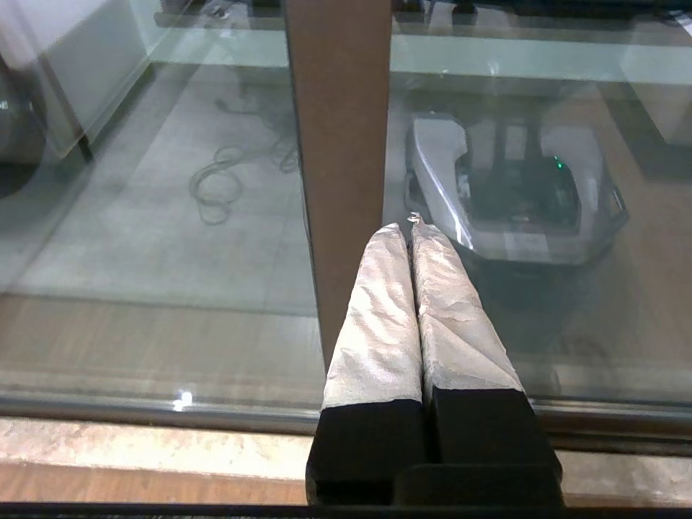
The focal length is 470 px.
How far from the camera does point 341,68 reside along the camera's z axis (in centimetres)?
16.6

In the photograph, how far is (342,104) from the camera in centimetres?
17.7

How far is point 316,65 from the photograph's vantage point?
16.5 centimetres

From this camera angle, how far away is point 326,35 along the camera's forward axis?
0.157m

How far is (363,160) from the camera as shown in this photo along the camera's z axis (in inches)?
8.00
